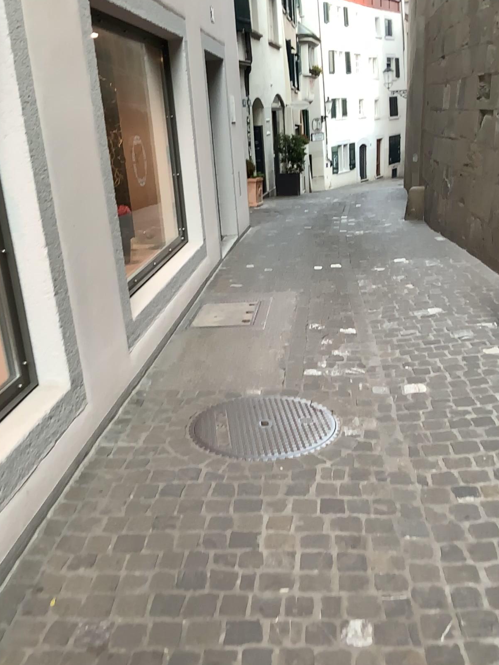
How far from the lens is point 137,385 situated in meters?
3.74

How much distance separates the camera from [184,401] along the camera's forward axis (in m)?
3.54

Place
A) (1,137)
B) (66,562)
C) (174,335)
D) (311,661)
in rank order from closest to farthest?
(311,661)
(66,562)
(1,137)
(174,335)

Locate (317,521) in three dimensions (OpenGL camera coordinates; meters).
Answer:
(0.25, -0.70, -2.42)

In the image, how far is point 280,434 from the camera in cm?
310

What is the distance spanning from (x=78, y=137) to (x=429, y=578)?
2326mm

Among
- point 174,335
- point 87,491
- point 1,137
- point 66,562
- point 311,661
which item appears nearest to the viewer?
point 311,661

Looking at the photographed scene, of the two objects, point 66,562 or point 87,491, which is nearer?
point 66,562

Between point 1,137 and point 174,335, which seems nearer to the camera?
point 1,137

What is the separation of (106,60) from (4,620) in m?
3.52

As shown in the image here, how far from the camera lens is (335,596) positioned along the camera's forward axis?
80.8 inches

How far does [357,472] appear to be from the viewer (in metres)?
2.74

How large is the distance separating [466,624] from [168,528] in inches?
42.5

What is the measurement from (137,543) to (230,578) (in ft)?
1.30

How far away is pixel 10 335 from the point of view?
2.77 m

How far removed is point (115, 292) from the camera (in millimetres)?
3451

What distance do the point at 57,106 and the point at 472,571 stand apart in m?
2.45

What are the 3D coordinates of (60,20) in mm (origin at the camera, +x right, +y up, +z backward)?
(-822, 1357, -2883)

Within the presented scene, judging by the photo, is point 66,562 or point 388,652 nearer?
point 388,652

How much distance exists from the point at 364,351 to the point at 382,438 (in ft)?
3.79

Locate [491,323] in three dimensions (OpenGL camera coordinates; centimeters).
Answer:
(158, 6, -431)

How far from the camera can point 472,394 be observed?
10.9 ft

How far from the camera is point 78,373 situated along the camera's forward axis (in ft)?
9.73
